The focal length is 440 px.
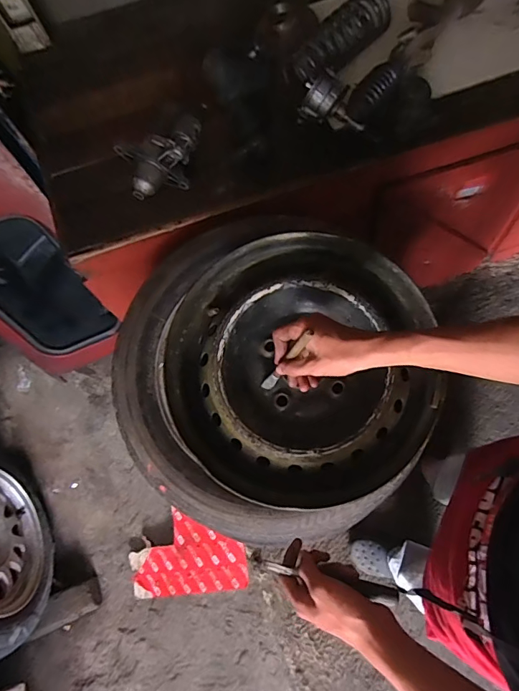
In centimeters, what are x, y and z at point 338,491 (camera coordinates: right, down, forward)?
(10.4, 19.2, 56.1)

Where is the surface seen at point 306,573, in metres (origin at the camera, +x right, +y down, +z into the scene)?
(0.050, 0.242, 0.453)

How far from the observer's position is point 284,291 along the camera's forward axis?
62.8 centimetres

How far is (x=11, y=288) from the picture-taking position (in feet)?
4.104

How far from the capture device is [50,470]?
1527 millimetres

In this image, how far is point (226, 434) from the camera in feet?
2.026

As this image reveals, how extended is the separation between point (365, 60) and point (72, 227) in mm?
694

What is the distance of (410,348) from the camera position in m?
0.454

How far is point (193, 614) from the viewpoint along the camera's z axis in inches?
52.44

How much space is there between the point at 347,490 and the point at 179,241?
57.8 centimetres

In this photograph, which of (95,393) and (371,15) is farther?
(95,393)

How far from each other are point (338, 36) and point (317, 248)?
53.4 centimetres

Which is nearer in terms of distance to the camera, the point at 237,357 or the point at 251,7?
the point at 237,357

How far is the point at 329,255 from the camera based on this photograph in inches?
25.21

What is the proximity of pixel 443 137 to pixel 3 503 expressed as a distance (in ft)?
4.832

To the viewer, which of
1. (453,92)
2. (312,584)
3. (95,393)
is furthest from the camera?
(95,393)

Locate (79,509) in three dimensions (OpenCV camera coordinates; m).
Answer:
(-0.578, 0.538, 1.476)

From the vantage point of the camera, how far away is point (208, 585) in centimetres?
129.0

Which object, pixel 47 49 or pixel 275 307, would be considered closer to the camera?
pixel 275 307

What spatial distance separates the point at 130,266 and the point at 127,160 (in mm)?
197

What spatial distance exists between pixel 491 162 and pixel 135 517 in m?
1.412

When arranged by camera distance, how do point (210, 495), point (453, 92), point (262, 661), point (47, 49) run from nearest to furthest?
point (210, 495) → point (453, 92) → point (47, 49) → point (262, 661)

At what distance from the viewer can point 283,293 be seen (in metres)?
0.629
